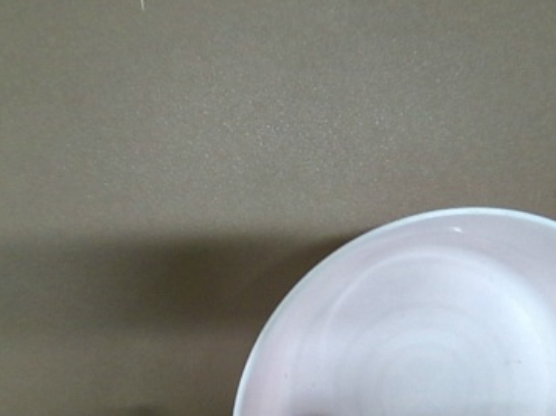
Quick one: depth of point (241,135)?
19.0 centimetres
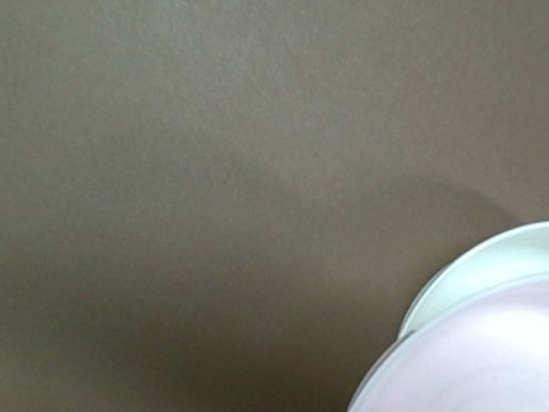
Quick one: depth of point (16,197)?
25.9 centimetres
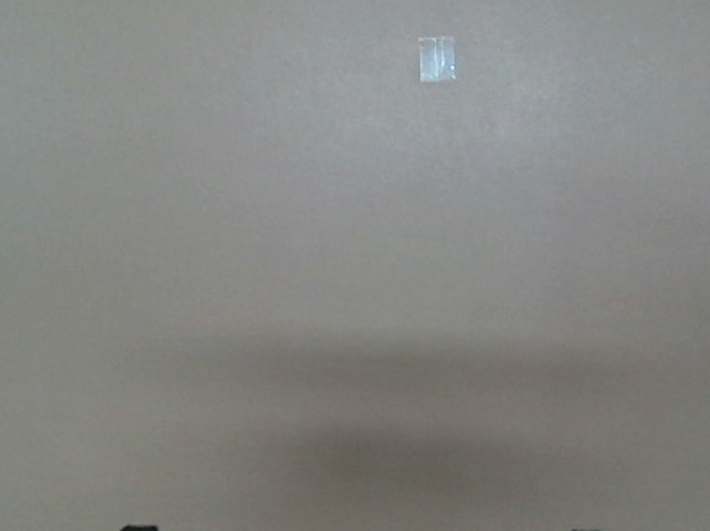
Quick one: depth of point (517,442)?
50.3 centimetres
